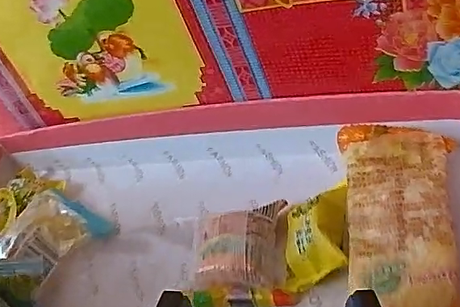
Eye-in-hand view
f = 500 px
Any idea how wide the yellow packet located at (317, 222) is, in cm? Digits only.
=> 2.2
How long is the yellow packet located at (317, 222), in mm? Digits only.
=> 34
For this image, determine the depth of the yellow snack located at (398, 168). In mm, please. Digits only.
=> 195
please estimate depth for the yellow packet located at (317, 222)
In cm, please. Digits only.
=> 18.7
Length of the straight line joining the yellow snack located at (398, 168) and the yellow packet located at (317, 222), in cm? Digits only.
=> 4.0
